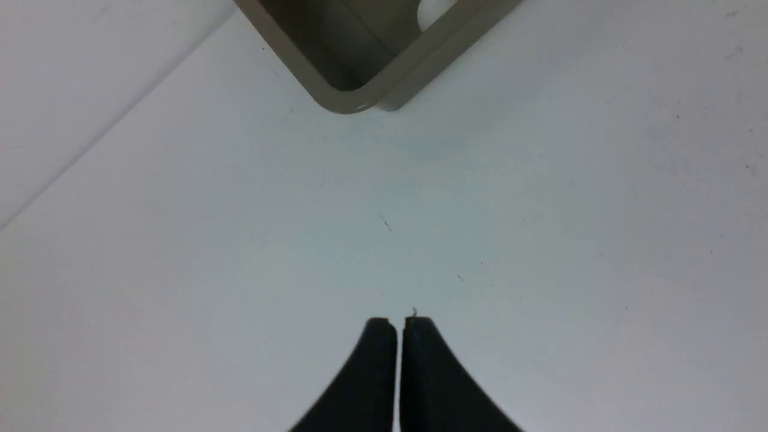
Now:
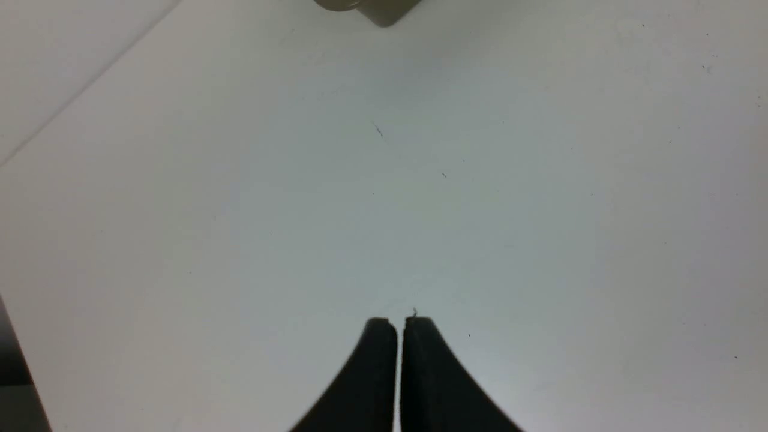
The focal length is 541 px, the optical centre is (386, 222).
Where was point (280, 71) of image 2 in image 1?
[279, 154]
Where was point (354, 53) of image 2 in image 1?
[359, 137]
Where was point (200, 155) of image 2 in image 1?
[193, 245]
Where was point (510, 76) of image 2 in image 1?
[531, 171]
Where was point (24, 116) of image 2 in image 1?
[4, 197]
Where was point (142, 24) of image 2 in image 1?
[130, 98]
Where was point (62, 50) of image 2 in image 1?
[43, 130]
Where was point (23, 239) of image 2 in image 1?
[4, 329]
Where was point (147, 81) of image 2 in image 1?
[136, 160]
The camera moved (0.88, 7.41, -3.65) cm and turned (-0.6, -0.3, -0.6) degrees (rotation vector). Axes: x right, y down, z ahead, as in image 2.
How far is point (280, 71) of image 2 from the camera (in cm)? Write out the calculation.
In image 1: (279, 154)
Lens distortion: small
Corrected for the turn = (279, 154) rotated by (0.6, 0.3, 0.6) degrees = (283, 147)
Disparity in y = 147 − 71 = 76 px
Pixels from centre = 147 − 222 = -75 px
Depth = (focal length × move down − pixels from centre × move ahead) / disparity = (541 × 7.41 − (-75) × (-3.65)) / 76 = (4008.81 − 273.75) / 76 = 3735.06 / 76 = 49.1 cm
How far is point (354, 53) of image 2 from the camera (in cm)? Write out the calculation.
In image 1: (359, 137)
Lens distortion: small
Corrected for the turn = (359, 137) rotated by (0.6, 0.3, 0.6) degrees = (363, 131)
Disparity in y = 131 − 53 = 78 px
Pixels from centre = 131 − 222 = -91 px
Depth = (focal length × move down − pixels from centre × move ahead) / disparity = (541 × 7.41 − (-91) × (-3.65)) / 78 = (4008.81 − 332.15) / 78 = 3676.66 / 78 = 47.1 cm
